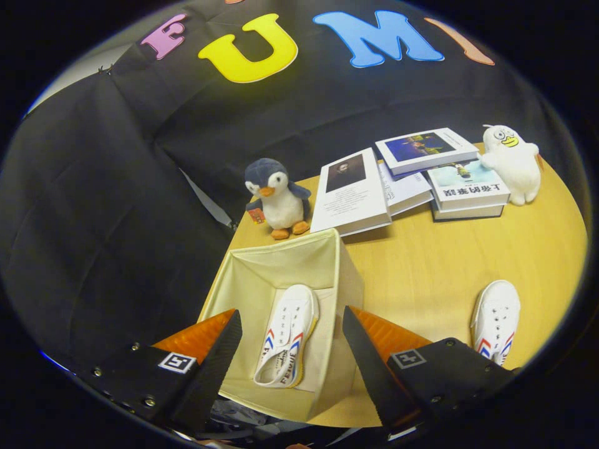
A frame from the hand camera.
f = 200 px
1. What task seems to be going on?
The gripper seems to be putting a pair of white shoes into a fabric box.
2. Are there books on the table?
Yes, there are several books on the table.
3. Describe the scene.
A two-jawed gripper with orange and black fingers is over an open beige box holding a white shoe, with another white shoe on the wooden table to the right. Behind them are several books and two plush toys, one a dark and white penguin and the other mostly white. A black cloth with large colorful letters hangs in the background.
4. Depth estimate for the spot located at (435, 269), please. I need it in cm.
approximately 30.4 centimeters
5. Taking the spot at (422, 315) as the closer one, how much farther is the spot at (397, 143)? I need it in cm.
approximately 21.6 centimeters
